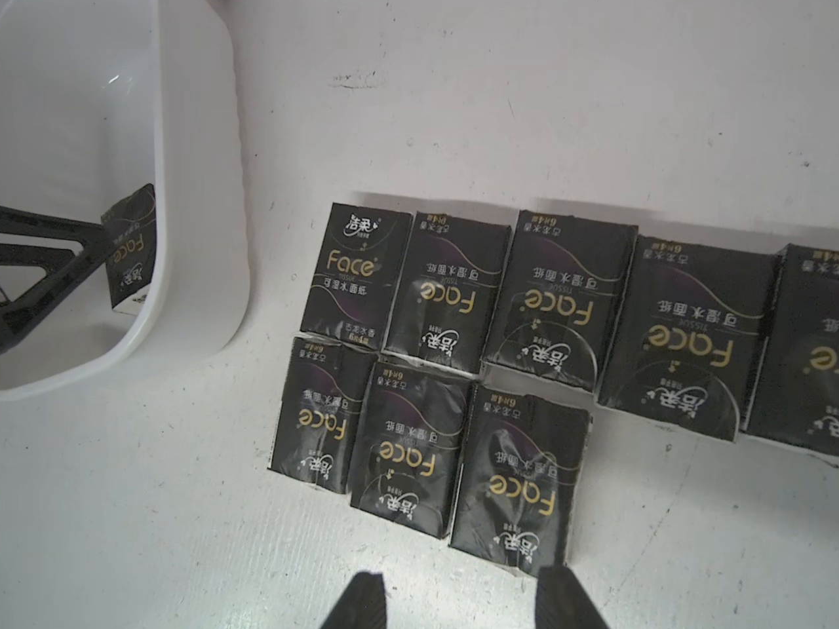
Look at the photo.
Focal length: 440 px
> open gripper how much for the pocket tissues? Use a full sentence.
The pocket tissues are approximately 43 millimetres in width.
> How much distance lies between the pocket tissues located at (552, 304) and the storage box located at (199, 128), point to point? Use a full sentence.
Going straight from the pocket tissues to the storage box covers 199 millimetres.
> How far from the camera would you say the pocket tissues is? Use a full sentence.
From the look of it, the pocket tissues are 168 millimetres from the camera.
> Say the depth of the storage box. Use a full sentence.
From where the picture was taken, the storage box is about 230 millimetres away.
